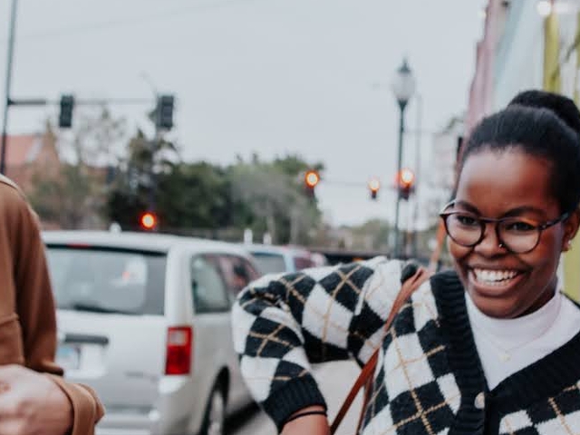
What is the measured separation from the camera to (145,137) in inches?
2160

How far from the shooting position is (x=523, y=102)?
216cm

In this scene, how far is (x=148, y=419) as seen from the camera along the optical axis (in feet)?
19.6

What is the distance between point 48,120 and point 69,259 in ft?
125

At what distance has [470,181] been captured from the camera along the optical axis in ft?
4.91

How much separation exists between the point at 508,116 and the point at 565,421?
0.55 m

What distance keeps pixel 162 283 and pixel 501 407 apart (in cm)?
490

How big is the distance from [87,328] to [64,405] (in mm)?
4671

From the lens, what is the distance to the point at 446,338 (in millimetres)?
1561

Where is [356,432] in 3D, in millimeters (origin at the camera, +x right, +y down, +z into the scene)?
(134, 429, 1679)

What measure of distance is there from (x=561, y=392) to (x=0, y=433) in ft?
3.03

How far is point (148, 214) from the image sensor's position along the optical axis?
19.3 metres

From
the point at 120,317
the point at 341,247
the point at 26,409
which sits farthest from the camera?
the point at 341,247

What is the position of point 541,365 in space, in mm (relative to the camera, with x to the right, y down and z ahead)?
(447, 263, 1468)

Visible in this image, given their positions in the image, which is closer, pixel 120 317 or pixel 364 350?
pixel 364 350

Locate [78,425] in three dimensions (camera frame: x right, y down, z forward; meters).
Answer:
(-0.36, 0.36, 1.52)

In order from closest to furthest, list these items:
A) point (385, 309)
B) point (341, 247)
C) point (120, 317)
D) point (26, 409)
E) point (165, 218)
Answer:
point (26, 409) → point (385, 309) → point (120, 317) → point (165, 218) → point (341, 247)

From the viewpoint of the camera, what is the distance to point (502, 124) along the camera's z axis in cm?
152

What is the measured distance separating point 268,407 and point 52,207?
45.9 m

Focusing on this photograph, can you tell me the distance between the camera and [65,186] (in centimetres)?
4522

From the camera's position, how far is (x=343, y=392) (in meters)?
9.16

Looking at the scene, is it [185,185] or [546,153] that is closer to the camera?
[546,153]
